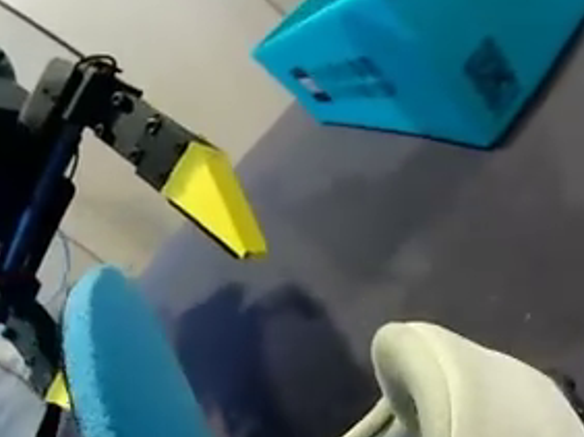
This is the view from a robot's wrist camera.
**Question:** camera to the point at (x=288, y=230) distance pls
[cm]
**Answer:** 46.0 cm

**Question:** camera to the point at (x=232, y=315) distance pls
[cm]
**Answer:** 42.2 cm

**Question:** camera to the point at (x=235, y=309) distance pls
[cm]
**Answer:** 43.0 cm

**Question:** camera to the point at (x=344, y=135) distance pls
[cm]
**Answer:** 52.7 cm

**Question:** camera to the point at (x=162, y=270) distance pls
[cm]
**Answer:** 74.3 cm

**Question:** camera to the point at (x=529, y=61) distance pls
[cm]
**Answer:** 29.5 cm

